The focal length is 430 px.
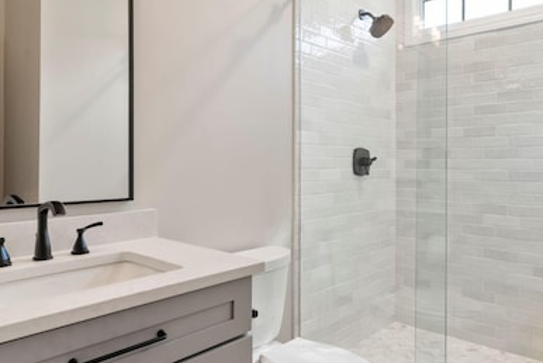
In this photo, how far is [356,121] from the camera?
2526 mm

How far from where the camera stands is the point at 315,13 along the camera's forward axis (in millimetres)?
2240

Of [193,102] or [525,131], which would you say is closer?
[193,102]

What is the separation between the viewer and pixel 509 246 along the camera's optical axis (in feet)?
7.77

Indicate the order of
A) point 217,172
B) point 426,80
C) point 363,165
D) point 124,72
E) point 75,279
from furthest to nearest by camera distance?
point 363,165
point 426,80
point 217,172
point 124,72
point 75,279

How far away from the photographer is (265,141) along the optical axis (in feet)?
6.66

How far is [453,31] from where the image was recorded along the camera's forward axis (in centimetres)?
252

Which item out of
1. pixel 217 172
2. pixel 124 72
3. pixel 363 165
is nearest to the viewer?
pixel 124 72

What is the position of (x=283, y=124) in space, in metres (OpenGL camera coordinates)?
(0.07, 0.29, -2.12)

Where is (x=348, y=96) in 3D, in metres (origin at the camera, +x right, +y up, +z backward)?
(0.46, 0.50, -2.47)

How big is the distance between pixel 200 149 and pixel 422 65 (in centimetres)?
126

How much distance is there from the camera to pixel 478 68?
2.46 meters

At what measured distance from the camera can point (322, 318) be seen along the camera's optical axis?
2341mm

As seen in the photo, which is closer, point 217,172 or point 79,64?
point 79,64

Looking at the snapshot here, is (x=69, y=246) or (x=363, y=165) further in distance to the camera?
(x=363, y=165)

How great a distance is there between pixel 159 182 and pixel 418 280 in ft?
4.71

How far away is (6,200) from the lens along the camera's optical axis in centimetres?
128

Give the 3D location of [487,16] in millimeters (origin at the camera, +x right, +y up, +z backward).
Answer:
(1291, 988, -2423)

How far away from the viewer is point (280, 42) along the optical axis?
82.3 inches

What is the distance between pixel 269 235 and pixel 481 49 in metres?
1.68

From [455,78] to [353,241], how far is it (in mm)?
1182

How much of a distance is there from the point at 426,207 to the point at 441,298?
1.53 feet

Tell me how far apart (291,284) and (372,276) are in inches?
26.4
